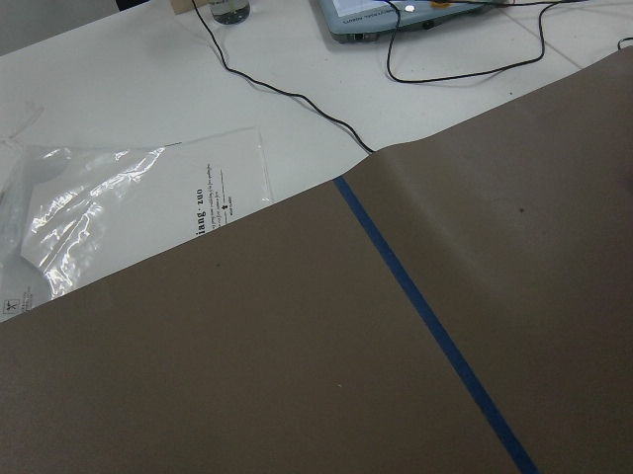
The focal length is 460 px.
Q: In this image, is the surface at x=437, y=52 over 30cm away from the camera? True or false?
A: true
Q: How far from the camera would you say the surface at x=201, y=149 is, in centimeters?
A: 64.0cm
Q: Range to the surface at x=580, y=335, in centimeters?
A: 32.8cm
